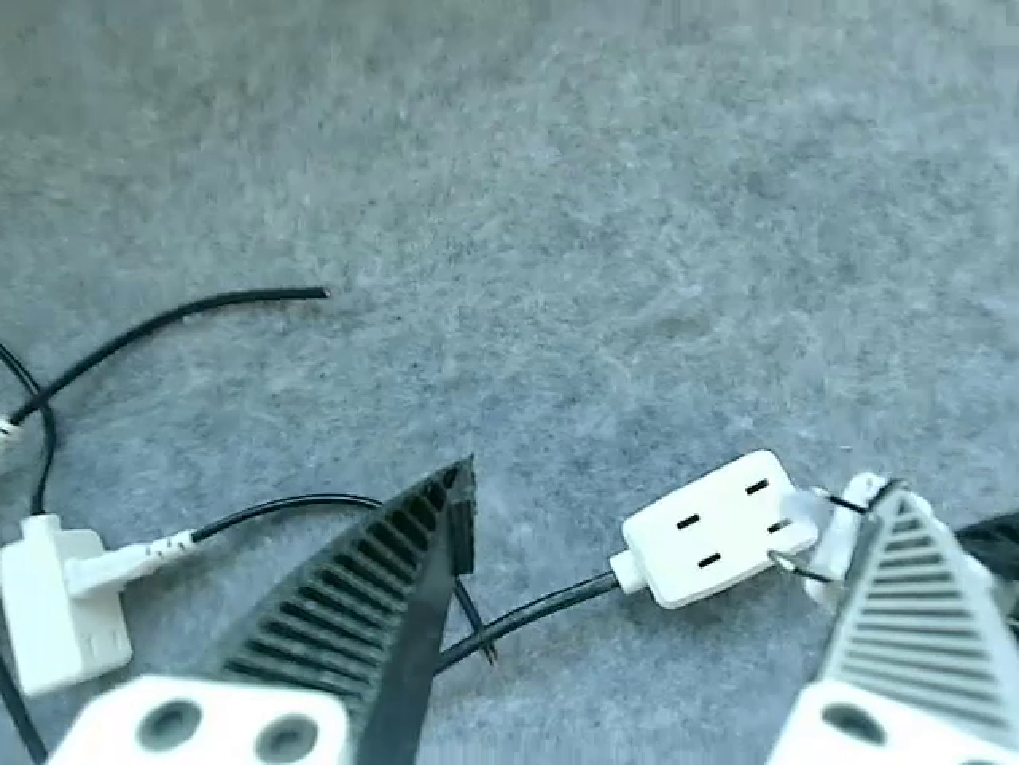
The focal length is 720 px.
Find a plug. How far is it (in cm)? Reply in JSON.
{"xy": [706, 537], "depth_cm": 20.8}
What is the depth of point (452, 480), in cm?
12.7
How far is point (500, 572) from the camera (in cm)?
23.6
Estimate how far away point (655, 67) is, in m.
0.263
